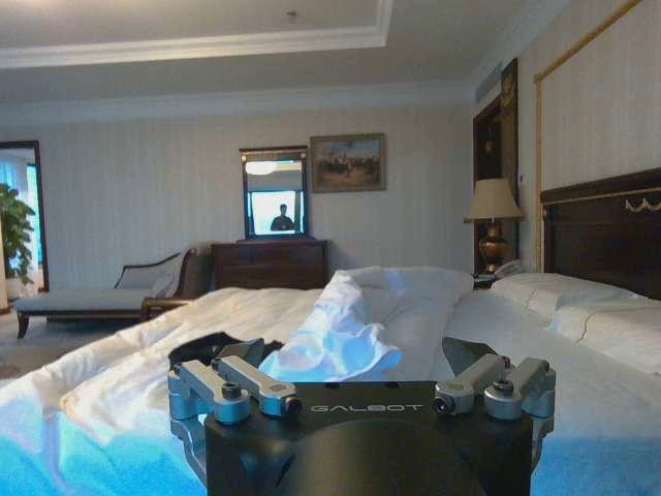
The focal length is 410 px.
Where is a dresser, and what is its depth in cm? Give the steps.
Location: (294, 264)
Edges: (214, 264), (326, 264)
Size in the image = 326 - 214 = 112 px
Actual size: about 111.5 cm
Distance from the camera = focal length * actual size / size in the image = 410 * 111.5 / 112 = 408.2 cm
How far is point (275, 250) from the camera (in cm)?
398.4
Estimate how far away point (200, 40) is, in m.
3.381
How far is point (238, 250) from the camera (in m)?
4.011
